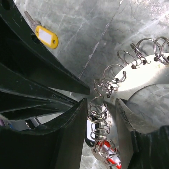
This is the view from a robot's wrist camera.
<question>What direction, left or right, puts the gripper in line with the yellow-tagged key at 45,36?</question>
<answer>left</answer>
<question>Along the approach vector, what's the offset from the TCP to the yellow-tagged key at 45,36? Measure in mm.</question>
<answer>99</answer>
